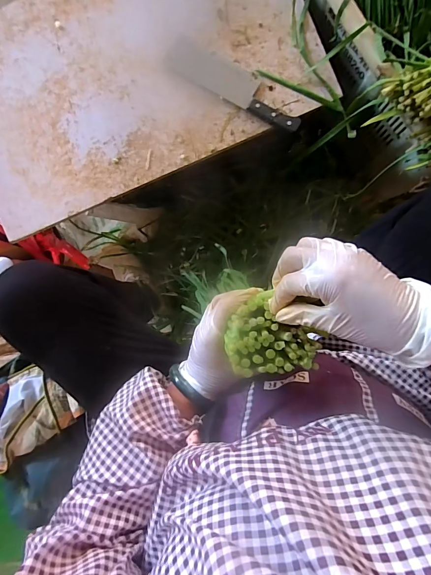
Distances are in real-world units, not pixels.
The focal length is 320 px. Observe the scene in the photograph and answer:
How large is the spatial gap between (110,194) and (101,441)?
426mm

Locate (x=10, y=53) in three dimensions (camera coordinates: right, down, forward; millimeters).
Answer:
(-391, -447, 615)

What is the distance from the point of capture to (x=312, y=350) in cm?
31.7

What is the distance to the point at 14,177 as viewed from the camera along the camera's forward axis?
2.006 ft

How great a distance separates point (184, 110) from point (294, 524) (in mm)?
632

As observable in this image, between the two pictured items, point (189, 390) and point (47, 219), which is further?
point (47, 219)

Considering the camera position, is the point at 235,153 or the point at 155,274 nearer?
the point at 235,153

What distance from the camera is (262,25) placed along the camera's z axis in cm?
58.2

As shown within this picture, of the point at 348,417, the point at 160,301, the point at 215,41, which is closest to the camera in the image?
the point at 348,417

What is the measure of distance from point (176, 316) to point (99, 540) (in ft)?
1.718

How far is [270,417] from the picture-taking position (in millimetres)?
345

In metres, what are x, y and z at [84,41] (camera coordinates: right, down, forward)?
(-0.243, -0.457, 0.599)

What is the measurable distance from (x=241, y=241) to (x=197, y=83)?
0.317 m

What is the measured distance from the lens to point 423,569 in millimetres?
172

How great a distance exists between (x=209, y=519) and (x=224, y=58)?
2.252 ft

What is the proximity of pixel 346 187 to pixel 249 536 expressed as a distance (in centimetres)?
76.7

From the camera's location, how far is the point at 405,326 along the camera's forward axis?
0.790 ft

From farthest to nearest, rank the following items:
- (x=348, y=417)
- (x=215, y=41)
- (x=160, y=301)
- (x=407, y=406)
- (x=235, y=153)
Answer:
(x=160, y=301) → (x=235, y=153) → (x=215, y=41) → (x=407, y=406) → (x=348, y=417)

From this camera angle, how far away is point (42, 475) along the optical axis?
842 mm

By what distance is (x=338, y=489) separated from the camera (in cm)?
22.6

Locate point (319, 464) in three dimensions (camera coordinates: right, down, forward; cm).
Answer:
(7.9, 13.5, 24.6)

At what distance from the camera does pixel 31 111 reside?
605 mm
